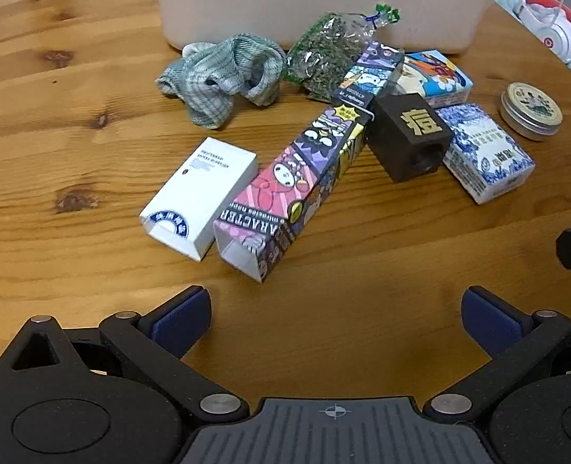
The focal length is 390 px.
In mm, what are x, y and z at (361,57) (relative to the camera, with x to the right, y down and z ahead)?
(46, -108, 223)

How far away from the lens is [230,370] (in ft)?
0.498

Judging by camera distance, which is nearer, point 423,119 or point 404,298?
point 404,298

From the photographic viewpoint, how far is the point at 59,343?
8.0 centimetres

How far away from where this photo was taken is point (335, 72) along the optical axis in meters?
0.230

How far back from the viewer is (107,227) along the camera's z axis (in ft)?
0.598

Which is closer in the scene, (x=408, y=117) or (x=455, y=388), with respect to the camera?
(x=455, y=388)

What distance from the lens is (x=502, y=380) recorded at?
6.4 cm

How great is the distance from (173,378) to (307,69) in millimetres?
208

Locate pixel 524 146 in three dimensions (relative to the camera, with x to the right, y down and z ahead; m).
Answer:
(0.175, -0.061, 0.245)

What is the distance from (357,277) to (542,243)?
12.1 cm

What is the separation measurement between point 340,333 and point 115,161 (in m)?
0.151

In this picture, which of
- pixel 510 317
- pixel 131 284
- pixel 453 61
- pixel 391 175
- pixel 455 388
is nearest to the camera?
pixel 455 388

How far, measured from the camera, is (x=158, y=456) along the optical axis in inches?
2.00

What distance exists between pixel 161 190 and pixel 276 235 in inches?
2.39

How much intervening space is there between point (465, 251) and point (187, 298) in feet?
0.466

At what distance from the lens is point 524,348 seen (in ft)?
0.239

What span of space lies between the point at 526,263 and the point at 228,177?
0.550 feet

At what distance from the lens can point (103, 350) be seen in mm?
91

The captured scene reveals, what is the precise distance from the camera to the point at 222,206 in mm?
177

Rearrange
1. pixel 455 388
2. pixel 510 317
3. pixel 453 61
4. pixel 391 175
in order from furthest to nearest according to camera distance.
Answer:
pixel 453 61
pixel 391 175
pixel 510 317
pixel 455 388

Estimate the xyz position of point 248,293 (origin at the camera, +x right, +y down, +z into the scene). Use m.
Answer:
(-0.017, 0.027, 0.171)

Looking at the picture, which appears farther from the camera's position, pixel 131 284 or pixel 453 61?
pixel 453 61
